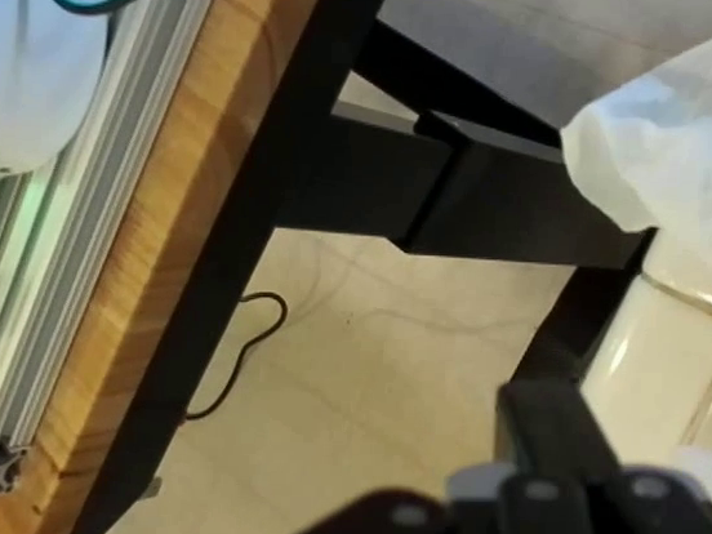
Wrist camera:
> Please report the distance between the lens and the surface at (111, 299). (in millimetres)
525 mm
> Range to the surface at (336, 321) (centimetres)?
154.3 cm
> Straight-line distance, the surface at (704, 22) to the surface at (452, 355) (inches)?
22.4 in
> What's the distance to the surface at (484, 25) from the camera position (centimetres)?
139.4 cm
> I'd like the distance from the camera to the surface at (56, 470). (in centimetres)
55.2 cm
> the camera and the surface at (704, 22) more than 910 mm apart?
yes
